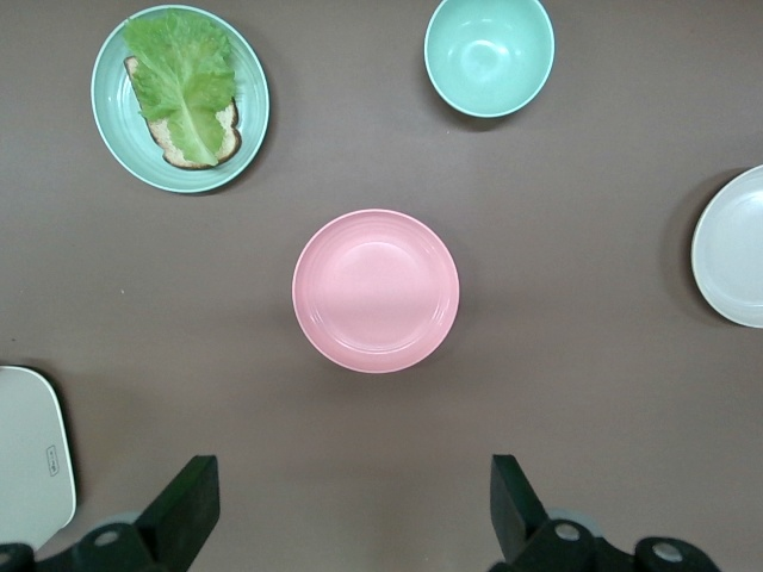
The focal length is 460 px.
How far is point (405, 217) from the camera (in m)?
0.54
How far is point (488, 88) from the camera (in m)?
0.52
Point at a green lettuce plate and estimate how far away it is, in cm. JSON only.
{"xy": [123, 128], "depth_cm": 53.1}
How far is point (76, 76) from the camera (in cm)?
53.4
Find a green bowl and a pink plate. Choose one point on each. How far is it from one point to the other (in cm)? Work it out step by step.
Green bowl: at (489, 48), depth ≈ 51.1 cm
Pink plate: at (374, 288), depth ≈ 57.0 cm
Gap in the image plane ≈ 29.7 cm
Depth gap = 57.0 - 51.1 = 5.9 cm
Straight-line distance = sqrt(gap in the image plane^2 + depth gap^2) = sqrt(29.7^2 + 5.9^2) = 30.3 cm
